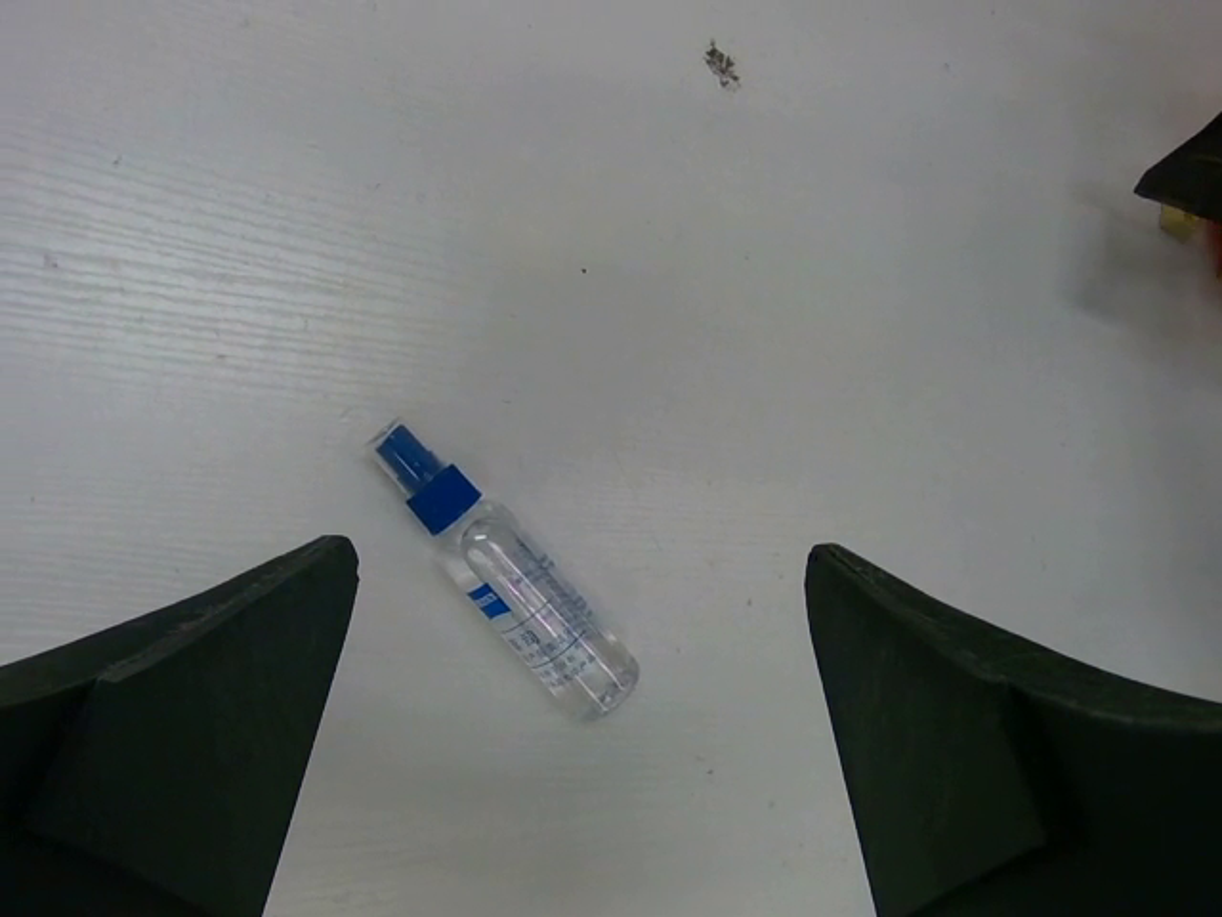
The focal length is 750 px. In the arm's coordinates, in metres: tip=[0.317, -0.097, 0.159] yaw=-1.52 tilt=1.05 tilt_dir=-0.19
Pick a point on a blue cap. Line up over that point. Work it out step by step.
Blue cap: pixel (440, 491)
Where the gripper would land: (452, 554)
Gap right in the image ≈ -0.006 m
Gap up in the image ≈ 0.021 m
Image right, in the arm's axes = (cos(yaw), sin(yaw)) = (cos(-1.52), sin(-1.52)) = (0.051, -0.999)
Image up, in the arm's axes = (-sin(yaw), cos(yaw)) = (0.999, 0.051)
Move = gap right × image right + gap up × image up = -0.006 × (0.051, -0.999) + 0.021 × (0.999, 0.051) = (0.021, 0.007) m
Goal = tip + move = (0.317, -0.097) + (0.021, 0.007) = (0.338, -0.090) m
Length of the move = √(0.021² + 0.007²) = 0.022 m
Already lined up (within 0.02 m)? 0.022 ≥ 0.02, so no
